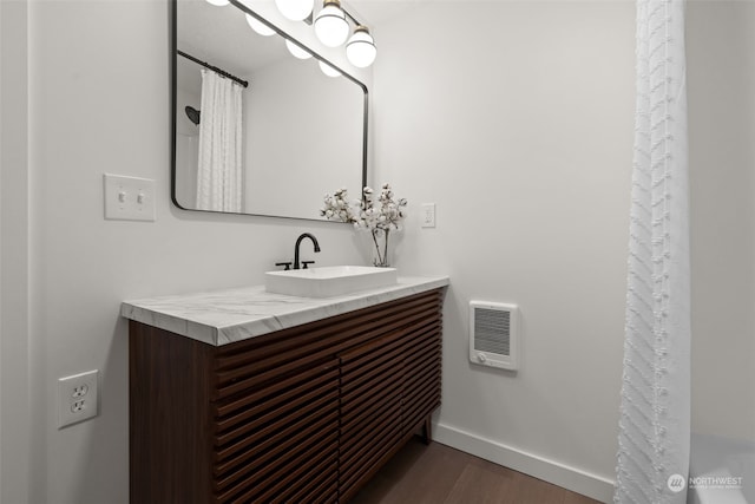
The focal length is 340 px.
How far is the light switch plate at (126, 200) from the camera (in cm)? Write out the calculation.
Edge pixels: (103, 197), (155, 197)
True size ~ 15.8 cm
Size in pixels = 155 - 103 = 52 px
Depth = focal length * true size / size in pixels = 340 * 15.8 / 52 = 103.3 cm
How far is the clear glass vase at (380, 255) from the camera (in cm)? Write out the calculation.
Edge pixels: (381, 229), (381, 267)
True size ~ 22.4 cm
Size in pixels = 267 - 229 = 38 px
Depth = focal length * true size / size in pixels = 340 * 22.4 / 38 = 200.4 cm
